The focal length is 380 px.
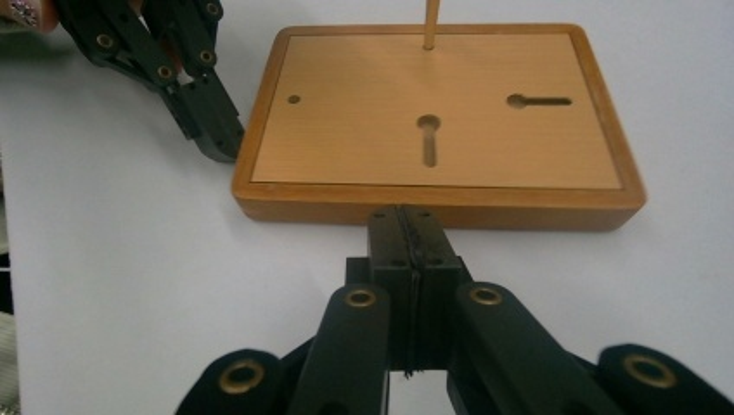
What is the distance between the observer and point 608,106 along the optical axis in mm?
179

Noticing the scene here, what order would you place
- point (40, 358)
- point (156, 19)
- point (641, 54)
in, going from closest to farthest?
point (40, 358) < point (156, 19) < point (641, 54)

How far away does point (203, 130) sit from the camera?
17.7cm

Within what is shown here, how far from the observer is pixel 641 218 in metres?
0.171

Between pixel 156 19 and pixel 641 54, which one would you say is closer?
pixel 156 19

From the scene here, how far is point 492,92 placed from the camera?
188 millimetres

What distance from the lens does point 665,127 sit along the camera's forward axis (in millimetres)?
198

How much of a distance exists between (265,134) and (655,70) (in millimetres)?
228

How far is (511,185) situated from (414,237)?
0.087m

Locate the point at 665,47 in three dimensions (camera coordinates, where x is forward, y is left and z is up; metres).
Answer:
(0.231, -0.185, 0.099)

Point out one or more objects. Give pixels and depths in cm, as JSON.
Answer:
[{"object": "thin wooden peg", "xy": [430, 21], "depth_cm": 20.0}, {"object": "board", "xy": [433, 121], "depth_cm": 18.0}]

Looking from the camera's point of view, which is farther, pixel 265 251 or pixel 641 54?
pixel 641 54

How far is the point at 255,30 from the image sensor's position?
25.7cm

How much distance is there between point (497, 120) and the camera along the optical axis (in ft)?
0.586

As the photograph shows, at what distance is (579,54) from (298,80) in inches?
5.90

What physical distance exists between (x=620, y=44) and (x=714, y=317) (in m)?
0.171

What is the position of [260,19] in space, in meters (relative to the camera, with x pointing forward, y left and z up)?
(0.263, 0.074, 0.132)

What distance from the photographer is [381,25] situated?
0.723 feet
